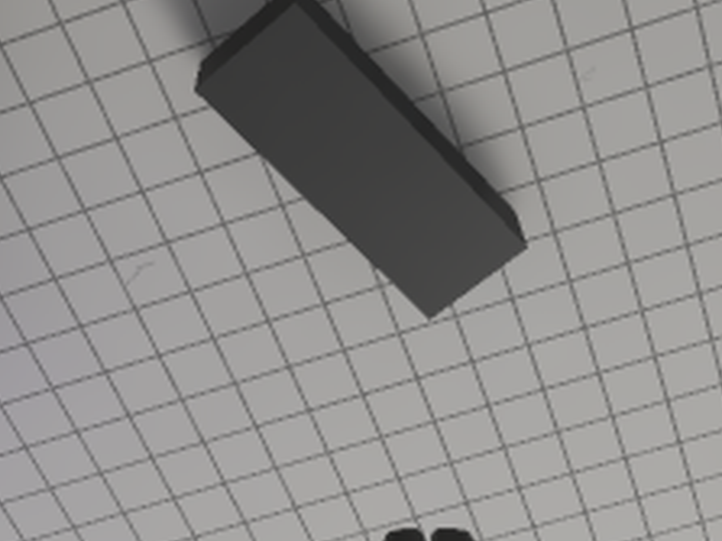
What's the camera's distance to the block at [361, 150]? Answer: 23.2 cm.
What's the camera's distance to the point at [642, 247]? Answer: 26.4 cm.
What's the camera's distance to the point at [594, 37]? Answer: 23.7 cm.
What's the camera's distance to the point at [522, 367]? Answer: 28.0 cm.
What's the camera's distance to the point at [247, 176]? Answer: 25.1 cm.
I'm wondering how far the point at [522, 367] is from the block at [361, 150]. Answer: 7.7 cm.
